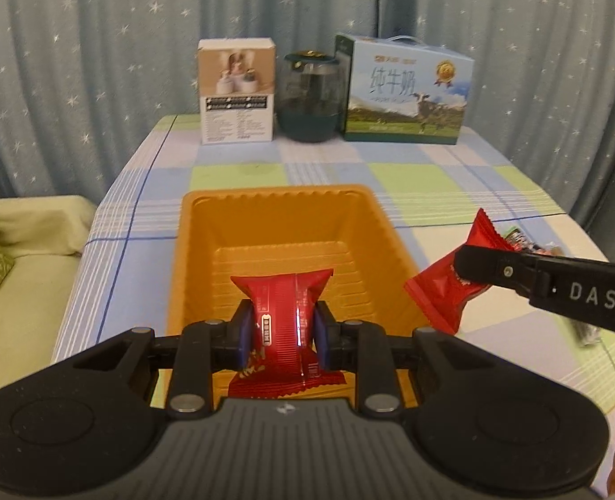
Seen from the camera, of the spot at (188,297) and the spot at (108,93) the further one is the spot at (108,93).
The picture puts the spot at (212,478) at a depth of 0.042m.
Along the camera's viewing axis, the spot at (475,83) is 0.791m out.
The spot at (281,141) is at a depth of 0.609m.
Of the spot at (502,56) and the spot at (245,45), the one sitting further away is the spot at (502,56).
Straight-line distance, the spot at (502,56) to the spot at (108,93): 1.100m.
